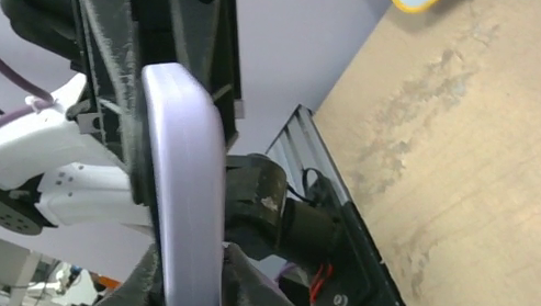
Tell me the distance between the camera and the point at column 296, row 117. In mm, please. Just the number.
756
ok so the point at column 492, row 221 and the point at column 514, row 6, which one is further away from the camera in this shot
point at column 514, row 6
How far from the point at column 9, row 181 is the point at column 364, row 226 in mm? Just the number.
361
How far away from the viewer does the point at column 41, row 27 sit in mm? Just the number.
286
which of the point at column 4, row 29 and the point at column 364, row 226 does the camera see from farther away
point at column 4, row 29
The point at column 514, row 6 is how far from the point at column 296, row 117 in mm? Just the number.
352
